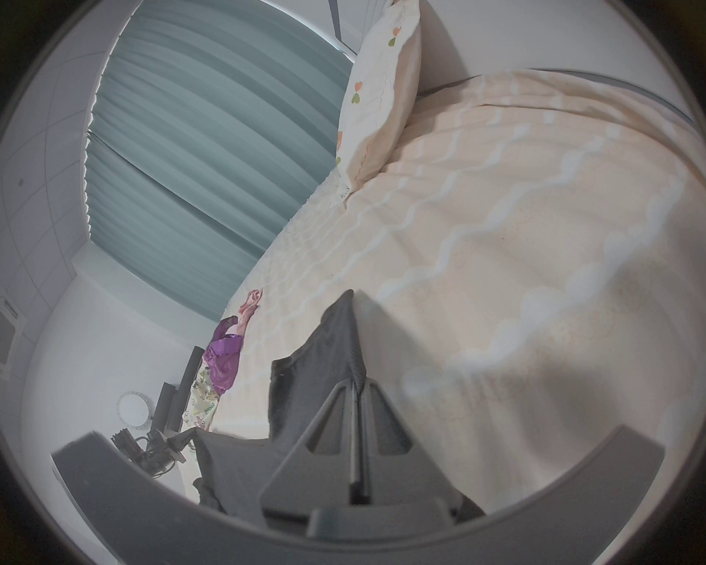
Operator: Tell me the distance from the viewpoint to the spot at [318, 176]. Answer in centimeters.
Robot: about 123.6 centimeters
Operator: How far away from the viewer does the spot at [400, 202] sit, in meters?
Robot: about 0.217 meters
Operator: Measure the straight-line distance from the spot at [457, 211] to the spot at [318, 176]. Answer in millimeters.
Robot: about 1337 millimeters
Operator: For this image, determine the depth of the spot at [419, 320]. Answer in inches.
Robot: about 4.9 inches
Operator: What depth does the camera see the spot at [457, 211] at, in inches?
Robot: about 5.6 inches
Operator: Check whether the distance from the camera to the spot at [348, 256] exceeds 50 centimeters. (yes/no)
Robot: no
